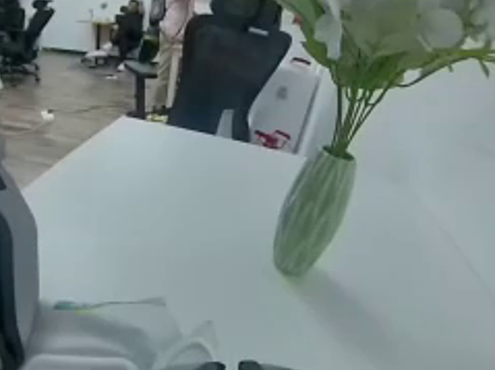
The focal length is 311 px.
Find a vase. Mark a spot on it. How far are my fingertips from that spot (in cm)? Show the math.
Where the fingertips would meet: at (207, 352), depth ≈ 10.7 cm
Vase: at (309, 211), depth ≈ 27.0 cm
Ahead = object depth - fingertip depth = 27.0 - 10.7 = 16.3 cm
Right of the fingertips ≈ 8.0 cm
Down from the fingertips ≈ -4.7 cm
Straight-line distance = √(ahead² + right² + down²) = √(16.3² + 8.0² + (-4.7)²) = 18.8 cm
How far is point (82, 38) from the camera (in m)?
4.983
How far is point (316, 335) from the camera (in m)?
0.255
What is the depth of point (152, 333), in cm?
17.2
